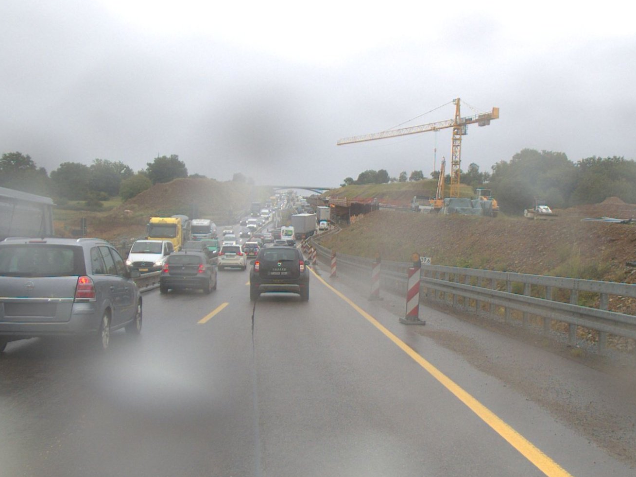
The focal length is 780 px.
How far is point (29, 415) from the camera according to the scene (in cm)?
993

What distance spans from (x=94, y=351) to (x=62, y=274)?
111 centimetres

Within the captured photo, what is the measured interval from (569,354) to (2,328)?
850cm

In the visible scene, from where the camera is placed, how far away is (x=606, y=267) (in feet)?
93.8

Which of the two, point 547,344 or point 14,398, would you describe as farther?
point 547,344

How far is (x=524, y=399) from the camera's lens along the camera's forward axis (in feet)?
27.5

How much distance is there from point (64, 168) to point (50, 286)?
147 centimetres

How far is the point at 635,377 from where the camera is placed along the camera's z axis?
1044 cm

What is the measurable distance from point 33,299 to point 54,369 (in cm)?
91

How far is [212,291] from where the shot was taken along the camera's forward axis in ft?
87.4

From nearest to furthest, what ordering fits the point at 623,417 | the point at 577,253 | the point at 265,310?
the point at 623,417 → the point at 265,310 → the point at 577,253

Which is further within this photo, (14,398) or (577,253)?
(577,253)

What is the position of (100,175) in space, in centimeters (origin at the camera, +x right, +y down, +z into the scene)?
(-286, -79, 1025)

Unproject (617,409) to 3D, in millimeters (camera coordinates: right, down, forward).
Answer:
(3052, 1659, 8013)

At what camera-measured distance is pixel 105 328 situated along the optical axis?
10.7 meters

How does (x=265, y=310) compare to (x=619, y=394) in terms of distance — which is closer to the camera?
(x=619, y=394)

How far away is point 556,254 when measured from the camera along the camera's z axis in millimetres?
35486

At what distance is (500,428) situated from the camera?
687 centimetres

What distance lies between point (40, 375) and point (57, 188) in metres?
2.29

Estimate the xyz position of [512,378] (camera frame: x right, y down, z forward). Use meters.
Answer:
(2.44, 1.67, 9.85)

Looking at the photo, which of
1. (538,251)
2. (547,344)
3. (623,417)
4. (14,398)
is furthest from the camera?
(538,251)

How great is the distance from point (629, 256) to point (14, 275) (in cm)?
2383

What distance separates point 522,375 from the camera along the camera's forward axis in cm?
1002
